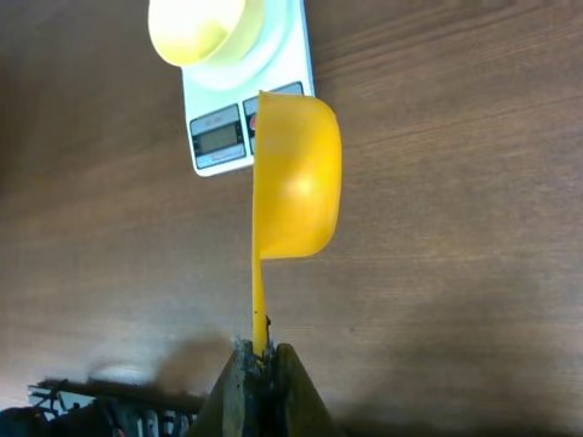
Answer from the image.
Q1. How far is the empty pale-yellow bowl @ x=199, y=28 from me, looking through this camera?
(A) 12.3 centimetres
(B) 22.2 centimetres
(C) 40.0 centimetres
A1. C

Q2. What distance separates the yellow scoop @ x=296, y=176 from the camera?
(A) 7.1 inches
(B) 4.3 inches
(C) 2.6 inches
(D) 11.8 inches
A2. B

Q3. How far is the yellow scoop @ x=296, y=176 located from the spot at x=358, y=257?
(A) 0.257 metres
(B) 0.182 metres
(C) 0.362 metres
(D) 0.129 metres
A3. A

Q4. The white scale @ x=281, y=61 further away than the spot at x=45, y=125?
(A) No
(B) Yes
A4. A

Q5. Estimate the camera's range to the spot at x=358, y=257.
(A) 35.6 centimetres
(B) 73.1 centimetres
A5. A

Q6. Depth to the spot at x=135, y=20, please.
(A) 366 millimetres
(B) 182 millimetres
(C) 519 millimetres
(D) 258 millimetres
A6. C

